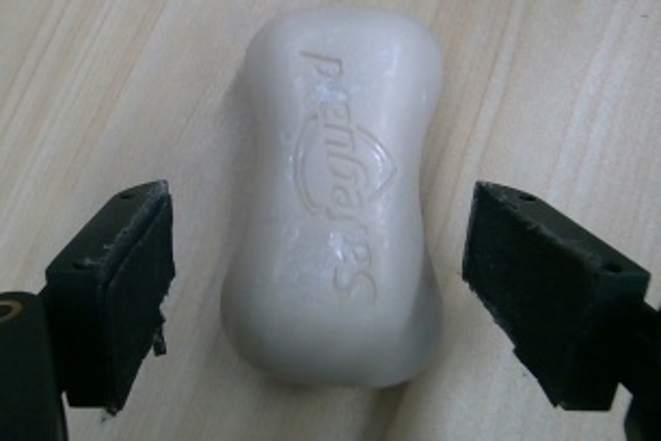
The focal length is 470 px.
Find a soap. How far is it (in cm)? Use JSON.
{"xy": [338, 202], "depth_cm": 10.3}
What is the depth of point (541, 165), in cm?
13.1
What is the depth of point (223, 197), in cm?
13.9
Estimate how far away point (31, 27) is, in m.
0.157
